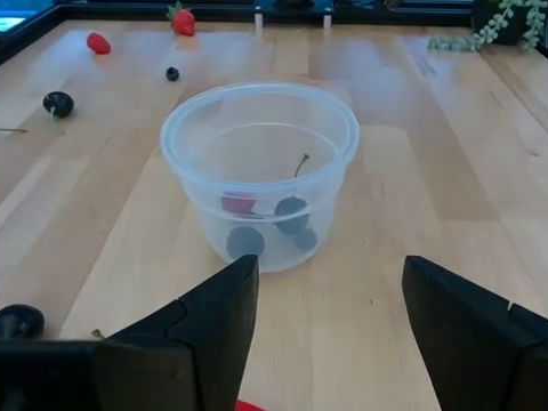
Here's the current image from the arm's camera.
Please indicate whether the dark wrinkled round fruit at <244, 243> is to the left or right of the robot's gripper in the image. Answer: left
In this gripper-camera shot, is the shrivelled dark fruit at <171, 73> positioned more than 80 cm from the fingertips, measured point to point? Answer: nope
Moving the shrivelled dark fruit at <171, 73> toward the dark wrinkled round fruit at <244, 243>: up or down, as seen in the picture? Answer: down
